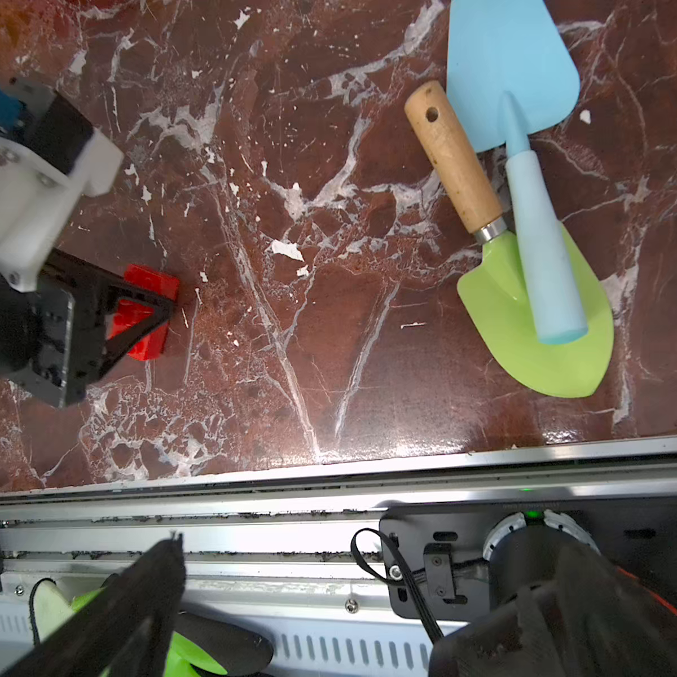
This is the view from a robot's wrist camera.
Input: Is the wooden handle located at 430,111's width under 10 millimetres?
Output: No.
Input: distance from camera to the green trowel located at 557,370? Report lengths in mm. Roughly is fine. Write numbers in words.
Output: Two hundred twenty-five millimetres.
